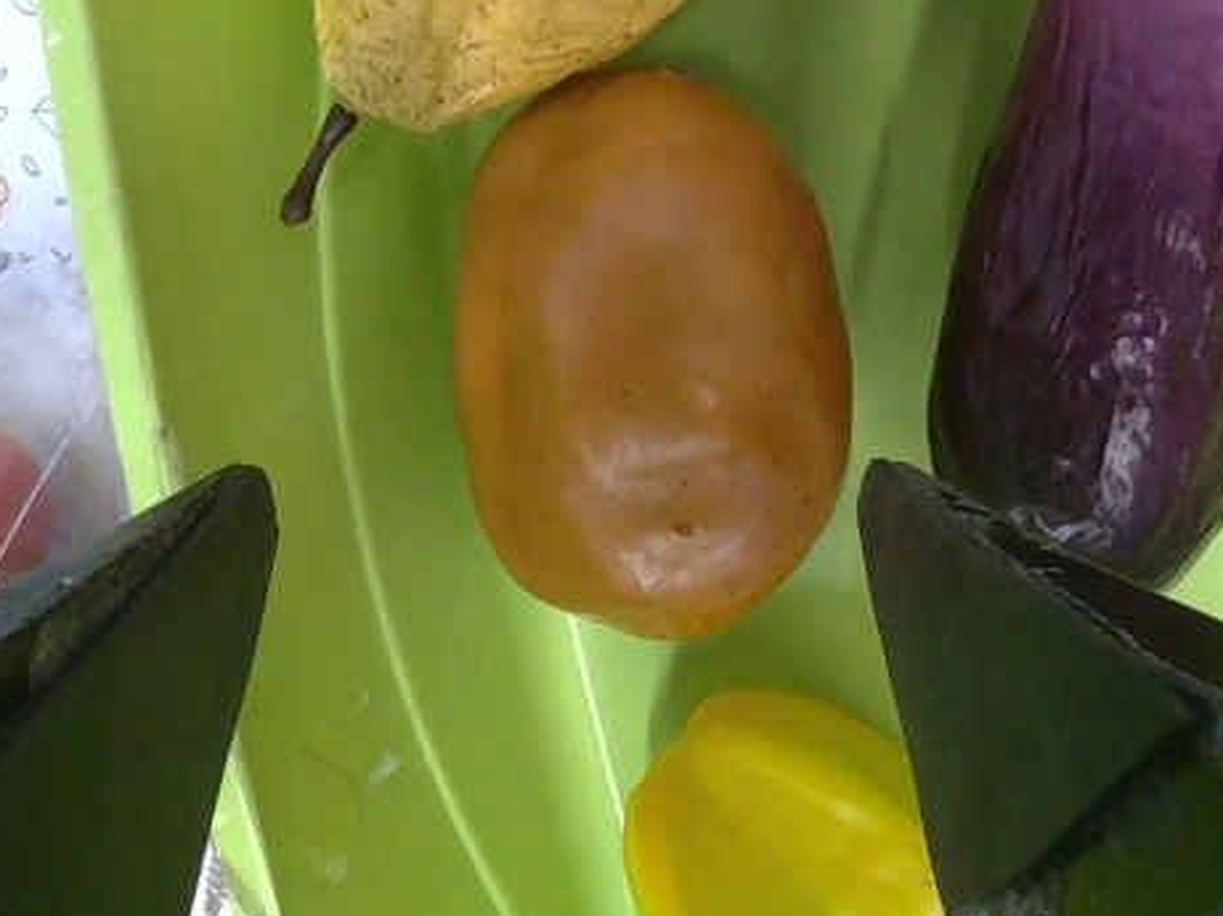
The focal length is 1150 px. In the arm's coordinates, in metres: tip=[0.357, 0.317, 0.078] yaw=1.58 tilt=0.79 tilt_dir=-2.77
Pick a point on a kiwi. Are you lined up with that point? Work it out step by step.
Kiwi: at (651, 351)
Spot straight below the gripper: (603, 462)
Offset right in the image ~ 0.007 m
Offset up in the image ~ 0.016 m
Image right, in the arm's axes = (cos(yaw), sin(yaw)) = (cos(1.58), sin(1.58)) = (-0.009, 1.000)
Image up, in the arm's axes = (-sin(yaw), cos(yaw)) = (-1.000, -0.009)
Move = offset right * image right + offset up * image up = 0.007 * (-0.009, 1.000) + 0.016 * (-1.000, -0.009) = (-0.016, 0.007) m
Goal = tip + move = (0.357, 0.317) + (-0.016, 0.007) = (0.341, 0.324) m
Distance to move = sqrt((-0.016)**2 + 0.007**2) = 0.017 m
Lined up (within 0.02 m)? 0.017 < 0.02, so yes
